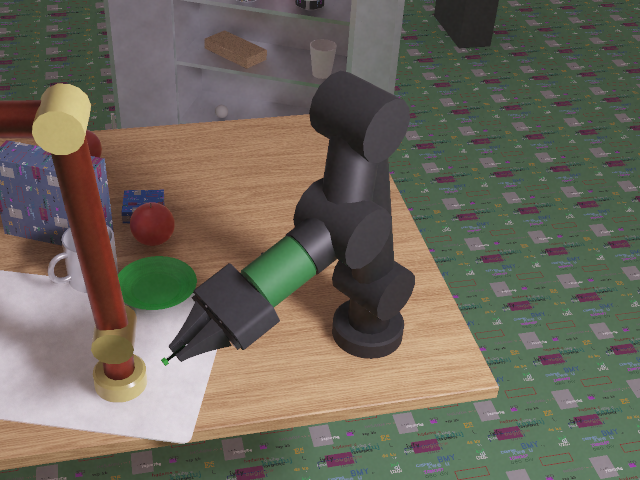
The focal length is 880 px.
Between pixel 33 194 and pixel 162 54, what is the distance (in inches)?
45.90

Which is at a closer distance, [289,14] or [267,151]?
[267,151]

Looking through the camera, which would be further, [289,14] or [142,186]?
[289,14]

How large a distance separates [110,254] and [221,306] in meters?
0.18

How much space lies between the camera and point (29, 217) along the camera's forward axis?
62.14 inches

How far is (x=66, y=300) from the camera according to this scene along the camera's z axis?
1.49m

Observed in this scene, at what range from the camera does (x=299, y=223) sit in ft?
3.82

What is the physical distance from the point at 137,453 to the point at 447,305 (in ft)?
3.79

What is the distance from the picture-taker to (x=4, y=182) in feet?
5.06

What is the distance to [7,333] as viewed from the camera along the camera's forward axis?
4.654 feet

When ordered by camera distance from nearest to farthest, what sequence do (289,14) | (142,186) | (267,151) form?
1. (142,186)
2. (267,151)
3. (289,14)

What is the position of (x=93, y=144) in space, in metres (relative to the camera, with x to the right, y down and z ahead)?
(-0.456, -0.192, 1.763)

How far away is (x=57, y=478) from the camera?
224.9 centimetres

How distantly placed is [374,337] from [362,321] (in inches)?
1.33

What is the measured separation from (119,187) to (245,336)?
768 mm

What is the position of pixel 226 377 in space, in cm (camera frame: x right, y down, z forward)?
(-14.6, 21.5, 137.3)

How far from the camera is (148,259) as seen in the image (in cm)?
155.3

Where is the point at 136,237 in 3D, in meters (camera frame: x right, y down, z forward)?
(-0.332, -0.005, 1.586)

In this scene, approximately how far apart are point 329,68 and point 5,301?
1423 millimetres

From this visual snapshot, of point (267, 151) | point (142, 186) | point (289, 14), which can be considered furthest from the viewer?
point (289, 14)

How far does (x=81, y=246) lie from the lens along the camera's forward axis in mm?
1147

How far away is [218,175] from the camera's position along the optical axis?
1804mm
